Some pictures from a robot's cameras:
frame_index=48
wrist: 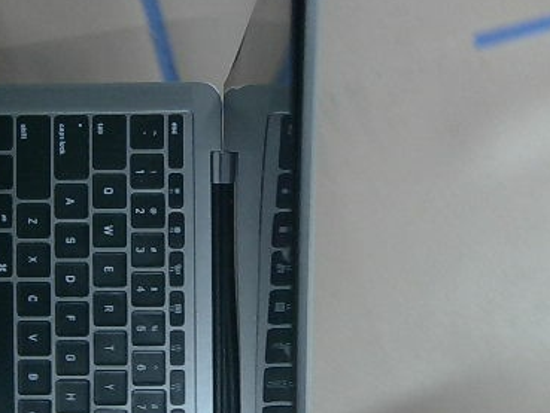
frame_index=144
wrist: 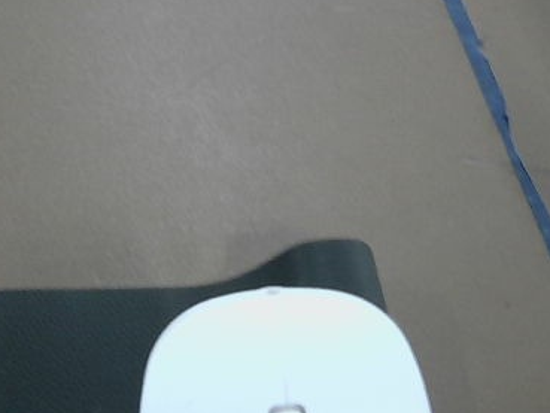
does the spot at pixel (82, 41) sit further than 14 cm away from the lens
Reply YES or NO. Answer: YES.
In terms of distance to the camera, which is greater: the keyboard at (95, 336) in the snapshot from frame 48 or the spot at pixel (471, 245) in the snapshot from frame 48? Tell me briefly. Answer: The spot at pixel (471, 245) in the snapshot from frame 48, I'd say.
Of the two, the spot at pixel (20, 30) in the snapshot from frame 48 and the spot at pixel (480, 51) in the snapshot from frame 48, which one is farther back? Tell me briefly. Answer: The spot at pixel (480, 51) in the snapshot from frame 48 is further.
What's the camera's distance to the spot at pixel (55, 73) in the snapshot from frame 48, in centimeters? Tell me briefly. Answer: That's 37.6 cm.
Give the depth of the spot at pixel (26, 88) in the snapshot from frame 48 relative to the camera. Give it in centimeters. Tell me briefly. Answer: 36.1 cm, roughly.
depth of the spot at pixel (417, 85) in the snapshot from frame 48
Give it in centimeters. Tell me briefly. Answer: About 45.8 cm.
